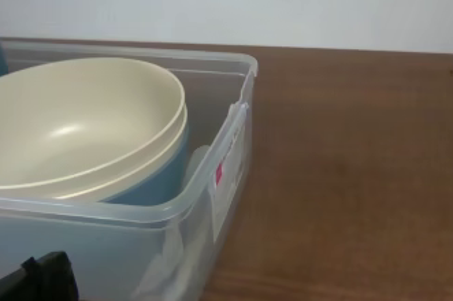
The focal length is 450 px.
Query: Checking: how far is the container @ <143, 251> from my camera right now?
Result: 9.3 inches.
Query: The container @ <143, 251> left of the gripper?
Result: Yes.
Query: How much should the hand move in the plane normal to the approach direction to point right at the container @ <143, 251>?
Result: 3.1 inches to the left and 3.7 inches down.
